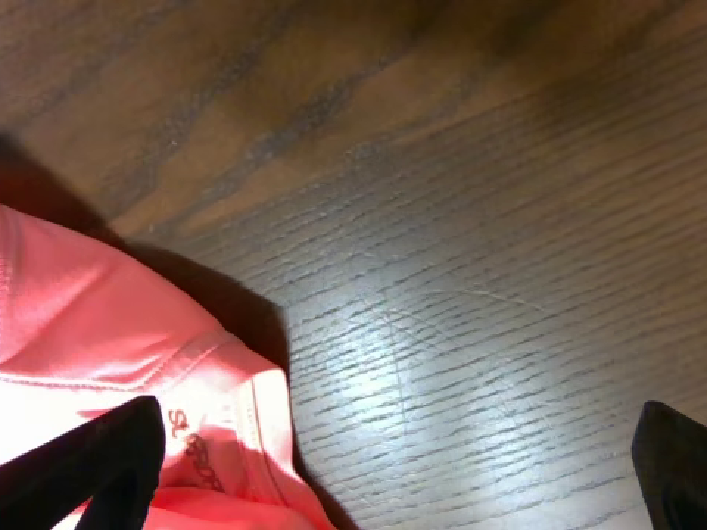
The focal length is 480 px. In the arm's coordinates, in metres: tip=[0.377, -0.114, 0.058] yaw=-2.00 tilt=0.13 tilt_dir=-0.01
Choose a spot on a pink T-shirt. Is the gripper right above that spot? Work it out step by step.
Pink T-shirt: pixel (69, 333)
Where the gripper would land: (409, 304)
Gap right in the image ≈ -0.099 m
Gap up in the image ≈ -0.001 m
Image right, in the arm's axes = (cos(yaw), sin(yaw)) = (cos(-2.00), sin(-2.00)) = (-0.416, -0.909)
Image up, in the arm's axes = (-sin(yaw), cos(yaw)) = (0.909, -0.416)
Move = gap right × image right + gap up × image up = -0.099 × (-0.416, -0.909) + (-0.001) × (0.909, -0.416) = (0.040, 0.090) m
New position = tip + move = (0.377, -0.114) + (0.040, 0.090) = (0.417, -0.024) m
Distance to move = √(0.040² + 0.090²) = 0.098 m
Lined up (within 0.02 m)? 0.098 ≥ 0.02, so no
